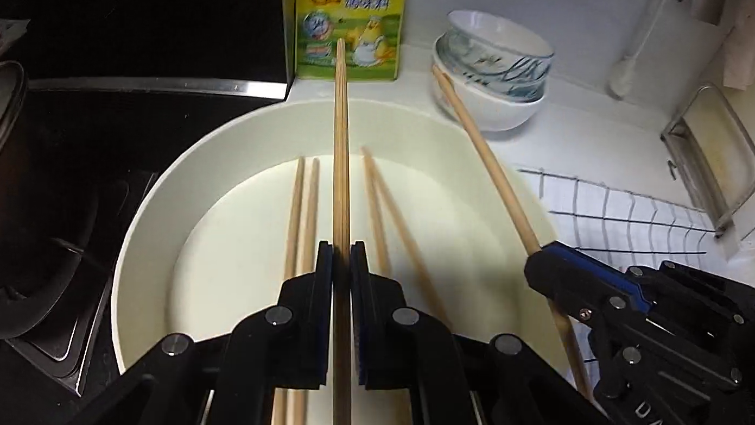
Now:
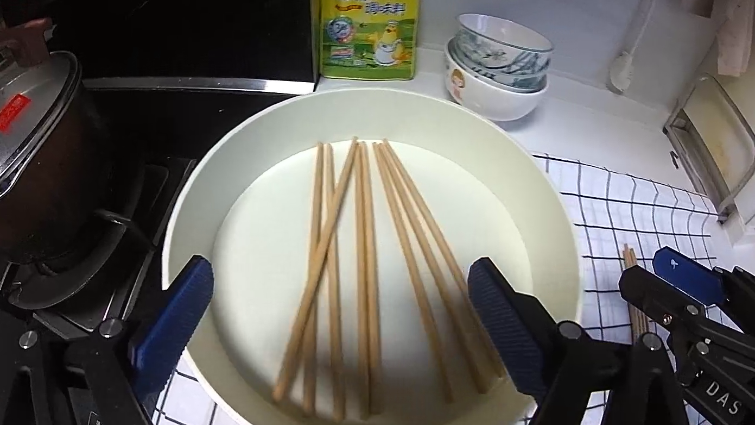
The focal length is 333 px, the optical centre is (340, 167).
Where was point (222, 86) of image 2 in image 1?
[189, 88]
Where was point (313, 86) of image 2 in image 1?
[286, 88]
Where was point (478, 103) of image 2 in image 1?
[468, 110]
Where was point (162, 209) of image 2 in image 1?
[121, 230]
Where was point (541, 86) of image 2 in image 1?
[539, 95]
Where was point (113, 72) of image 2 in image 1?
[79, 71]
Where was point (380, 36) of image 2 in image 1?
[361, 33]
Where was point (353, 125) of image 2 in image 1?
[326, 139]
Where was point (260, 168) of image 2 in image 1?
[221, 189]
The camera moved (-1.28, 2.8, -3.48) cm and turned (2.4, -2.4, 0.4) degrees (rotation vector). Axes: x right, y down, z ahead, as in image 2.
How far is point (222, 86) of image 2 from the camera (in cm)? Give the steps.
Match in image 1: (189, 88)
Lens distortion: too large to triangulate
Depth by eye ≈ 42.8 cm
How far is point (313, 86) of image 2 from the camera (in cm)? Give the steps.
Match in image 1: (286, 88)
Lens distortion: small
With the camera's turn undone = (286, 88) rotated by (-2.4, 2.4, -0.4) degrees = (300, 103)
Parallax in y = 103 - 86 = 17 px
Pixels from centre = 103 - 167 = -64 px
Depth = (focal length * move down - pixels from centre * move ahead) / parallax = (333 * 2.8 - (-64) * (-3.48)) / 17 = (932.4 - 222.72) / 17 = 709.68 / 17 = 41.7 cm
